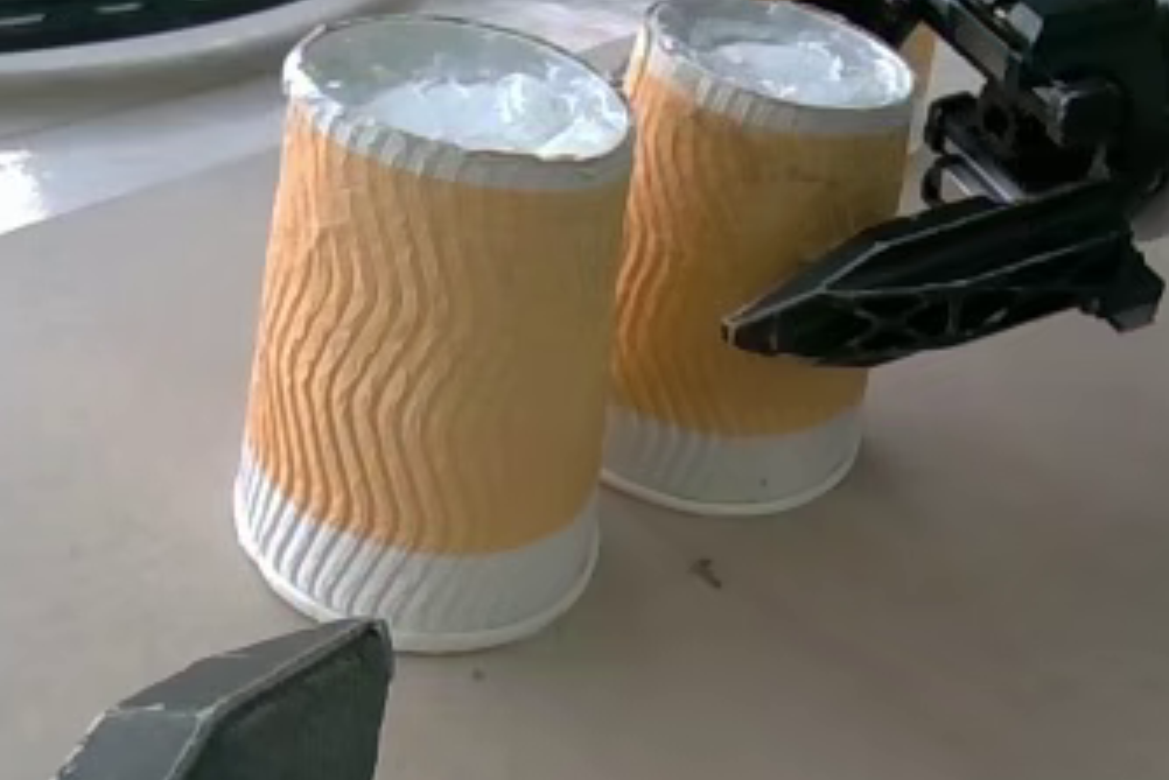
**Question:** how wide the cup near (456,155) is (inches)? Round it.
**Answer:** 2 inches

